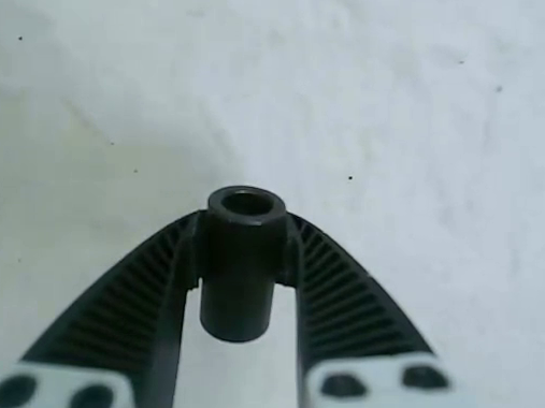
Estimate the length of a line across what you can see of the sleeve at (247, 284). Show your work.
Real span ≈ 4.2 cm
Opposite edges: (243, 342), (256, 187)
Span in pixels = sqrt((256 - 243)^2 + (342 - 187)^2) = 156 px
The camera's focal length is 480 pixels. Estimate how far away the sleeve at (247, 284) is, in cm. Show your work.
Distance from the camera = focal length * real span / span in pixels = 480 * 4.2 / 156 = 12.9 cm
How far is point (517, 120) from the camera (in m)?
0.159
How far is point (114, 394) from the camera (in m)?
0.073
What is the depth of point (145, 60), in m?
0.150
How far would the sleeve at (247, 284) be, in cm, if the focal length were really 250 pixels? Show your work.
Distance from the camera = focal length * real span / span in pixels = 250 * 4.2 / 156 = 6.7 cm
